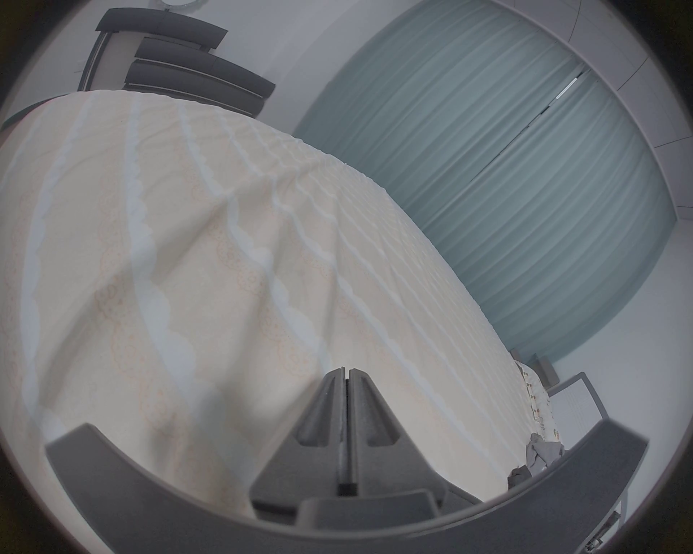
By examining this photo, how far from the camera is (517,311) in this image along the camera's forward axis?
3.687 ft

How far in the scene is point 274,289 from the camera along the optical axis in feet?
0.414

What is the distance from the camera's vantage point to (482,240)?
1.145 meters

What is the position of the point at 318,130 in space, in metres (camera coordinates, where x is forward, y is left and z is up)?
(1.547, 0.265, 1.452)

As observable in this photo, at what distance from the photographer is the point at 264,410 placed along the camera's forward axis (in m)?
0.076

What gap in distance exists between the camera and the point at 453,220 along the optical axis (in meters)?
1.212

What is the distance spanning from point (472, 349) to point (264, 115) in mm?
2214

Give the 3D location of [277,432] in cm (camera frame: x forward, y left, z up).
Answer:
(7.3, 3.4, -7.6)

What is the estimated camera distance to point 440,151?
1.106 m

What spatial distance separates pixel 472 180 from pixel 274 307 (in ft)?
4.909

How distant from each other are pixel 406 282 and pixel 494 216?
1263 mm

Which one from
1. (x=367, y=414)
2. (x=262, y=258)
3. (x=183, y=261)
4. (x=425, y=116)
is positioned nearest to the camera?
(x=367, y=414)

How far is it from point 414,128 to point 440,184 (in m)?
0.489

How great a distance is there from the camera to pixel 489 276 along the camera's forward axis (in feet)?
3.874

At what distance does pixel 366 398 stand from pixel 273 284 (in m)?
0.095

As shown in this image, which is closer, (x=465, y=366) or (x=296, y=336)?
(x=296, y=336)

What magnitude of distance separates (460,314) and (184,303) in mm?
570

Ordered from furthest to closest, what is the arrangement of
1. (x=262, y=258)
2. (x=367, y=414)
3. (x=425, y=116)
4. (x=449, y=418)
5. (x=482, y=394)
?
1. (x=425, y=116)
2. (x=482, y=394)
3. (x=449, y=418)
4. (x=262, y=258)
5. (x=367, y=414)

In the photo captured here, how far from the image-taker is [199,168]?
0.145 metres

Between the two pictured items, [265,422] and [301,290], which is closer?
[265,422]

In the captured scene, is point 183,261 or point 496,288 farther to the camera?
point 496,288

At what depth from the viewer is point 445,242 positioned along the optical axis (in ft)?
4.210

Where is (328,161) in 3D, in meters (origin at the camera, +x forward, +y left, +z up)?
(0.512, 0.053, 0.350)
